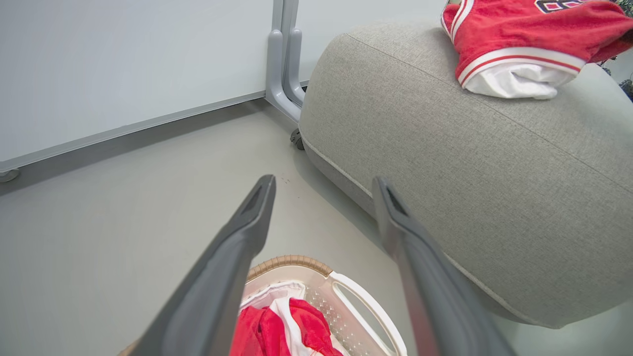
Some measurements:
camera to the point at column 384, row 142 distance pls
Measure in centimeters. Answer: Roughly 36.8 centimeters from the viewpoint.
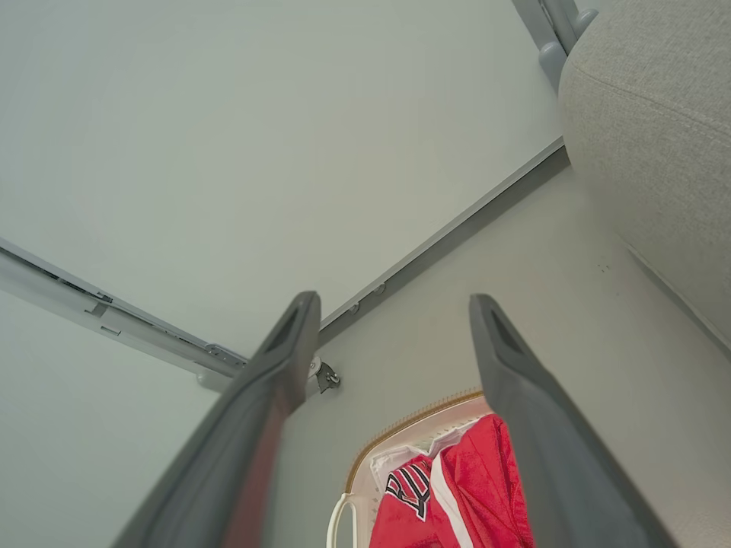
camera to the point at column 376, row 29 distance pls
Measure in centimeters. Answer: Roughly 56.1 centimeters from the viewpoint.
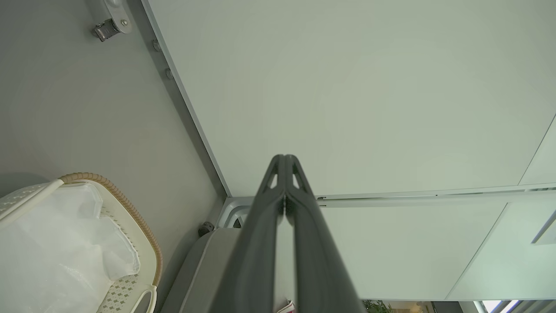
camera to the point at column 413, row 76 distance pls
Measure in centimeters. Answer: Roughly 57.0 centimeters from the viewpoint.
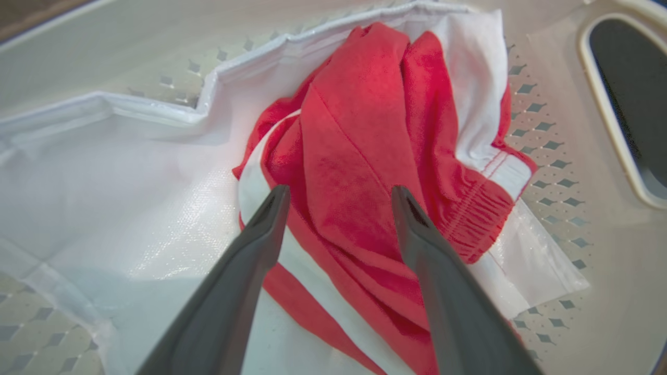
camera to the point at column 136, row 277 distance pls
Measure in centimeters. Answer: Roughly 13.0 centimeters from the viewpoint.
